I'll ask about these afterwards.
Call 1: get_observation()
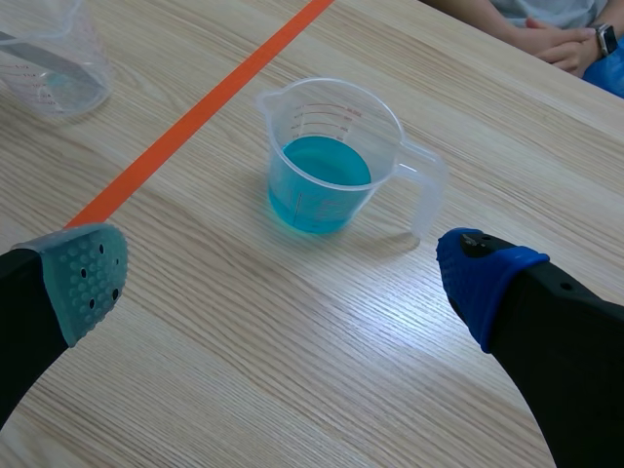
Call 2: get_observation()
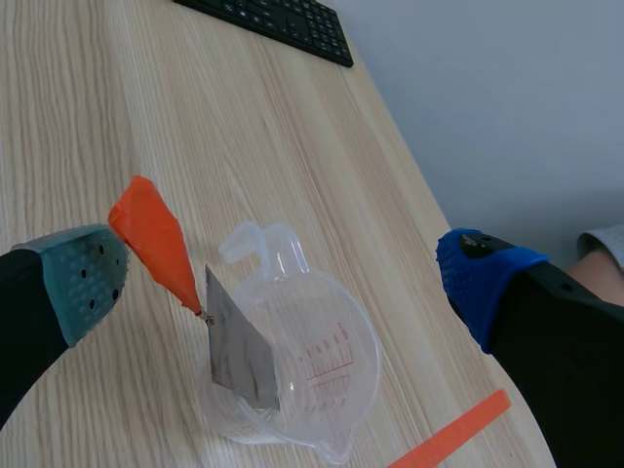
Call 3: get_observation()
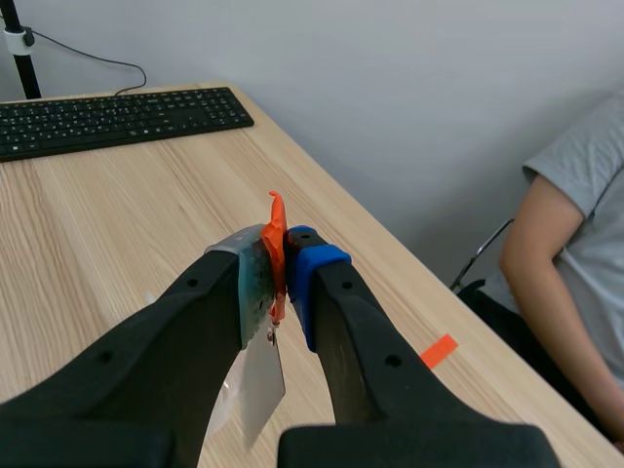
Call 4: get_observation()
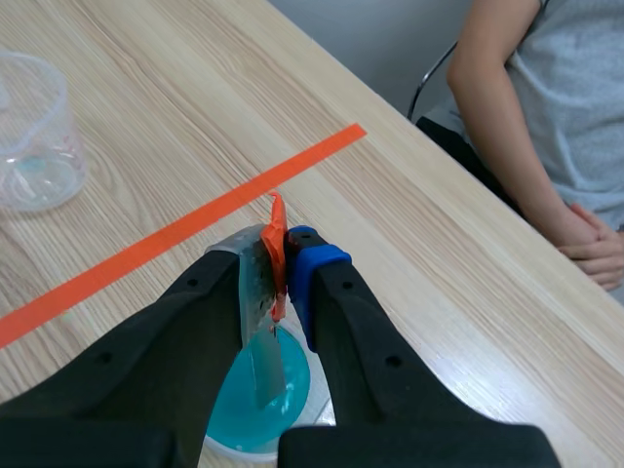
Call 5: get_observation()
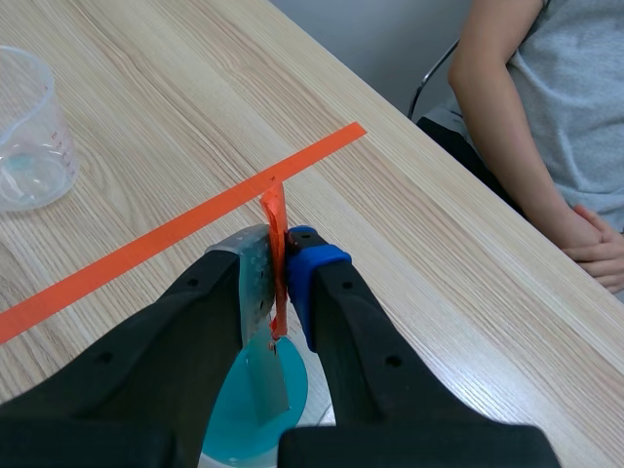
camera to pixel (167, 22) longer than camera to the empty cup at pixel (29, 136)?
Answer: Yes.
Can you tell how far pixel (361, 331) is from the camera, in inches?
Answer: Approximately 2.9 inches.
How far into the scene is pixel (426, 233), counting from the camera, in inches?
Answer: Approximately 14.5 inches.
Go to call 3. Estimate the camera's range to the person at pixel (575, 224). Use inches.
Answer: Approximately 26.3 inches.
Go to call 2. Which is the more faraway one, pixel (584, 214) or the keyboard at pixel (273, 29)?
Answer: Pixel (584, 214).
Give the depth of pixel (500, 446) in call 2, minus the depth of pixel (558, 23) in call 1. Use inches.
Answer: -11.6 inches.
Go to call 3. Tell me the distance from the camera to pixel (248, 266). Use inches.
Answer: Approximately 4.2 inches.
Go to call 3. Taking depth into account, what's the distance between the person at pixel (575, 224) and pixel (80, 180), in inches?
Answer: Approximately 31.2 inches.
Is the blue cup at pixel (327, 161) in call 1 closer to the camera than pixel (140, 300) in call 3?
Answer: Yes.
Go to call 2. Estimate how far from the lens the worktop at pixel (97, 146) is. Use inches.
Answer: Approximately 10.9 inches.
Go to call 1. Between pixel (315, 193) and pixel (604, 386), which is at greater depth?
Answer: Pixel (315, 193).
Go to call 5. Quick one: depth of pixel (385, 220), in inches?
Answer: Approximately 14.3 inches.
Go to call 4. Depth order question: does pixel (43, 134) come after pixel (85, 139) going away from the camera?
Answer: No.
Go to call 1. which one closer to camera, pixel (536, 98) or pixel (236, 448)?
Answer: Pixel (236, 448).
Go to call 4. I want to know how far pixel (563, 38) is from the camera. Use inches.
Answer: Approximately 22.3 inches.
